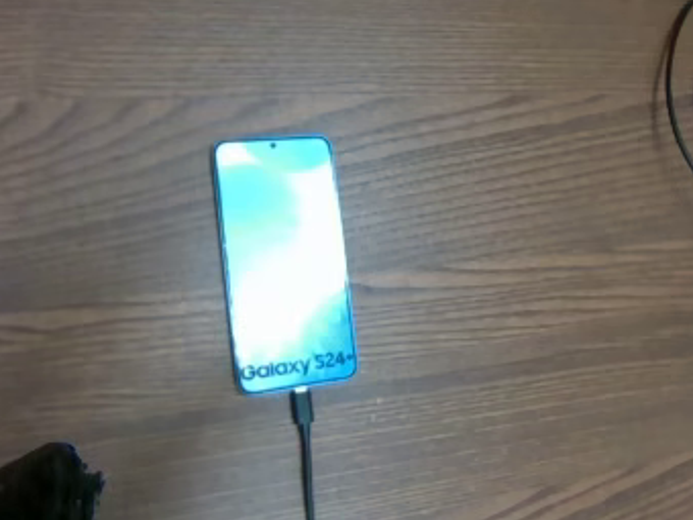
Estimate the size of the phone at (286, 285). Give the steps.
Actual size ≈ 15.5 cm
Edges: (272, 139), (297, 386)
Apparent size = sqrt((297 - 272)^2 + (386 - 139)^2) = 248 px
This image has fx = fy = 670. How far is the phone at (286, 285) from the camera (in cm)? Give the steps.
Depth = focal length * actual size / apparent size = 670 * 15.5 / 248 = 41.9 cm
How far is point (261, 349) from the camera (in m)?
0.404
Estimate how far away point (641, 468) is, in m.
0.494
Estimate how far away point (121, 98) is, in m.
0.400
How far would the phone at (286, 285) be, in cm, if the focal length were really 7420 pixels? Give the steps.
Depth = focal length * actual size / apparent size = 7420 * 15.5 / 248 = 463.8 cm
